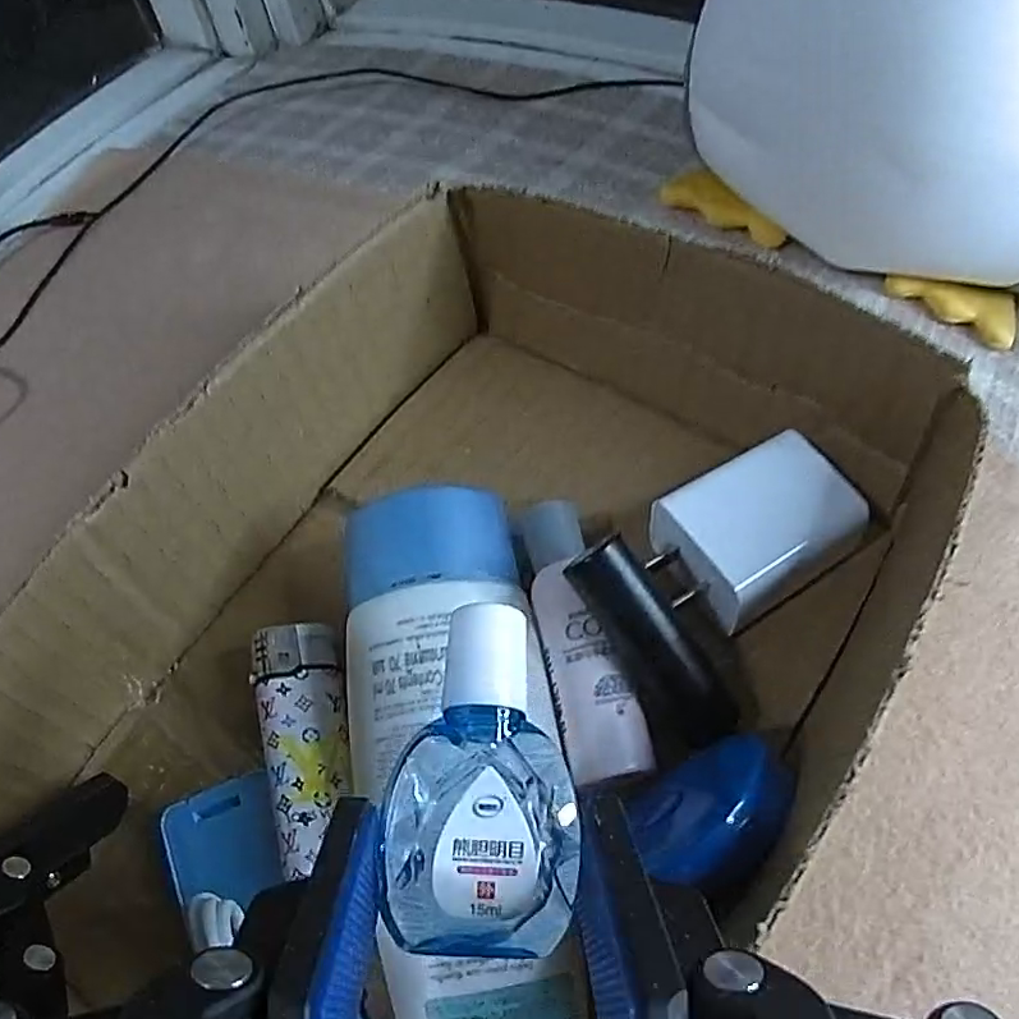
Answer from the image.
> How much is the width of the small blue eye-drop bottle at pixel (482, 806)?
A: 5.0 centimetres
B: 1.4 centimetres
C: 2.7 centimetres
C
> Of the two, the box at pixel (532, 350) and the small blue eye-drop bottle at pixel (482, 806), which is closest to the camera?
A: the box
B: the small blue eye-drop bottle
B
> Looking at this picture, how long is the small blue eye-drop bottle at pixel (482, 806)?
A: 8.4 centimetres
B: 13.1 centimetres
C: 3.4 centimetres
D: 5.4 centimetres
D
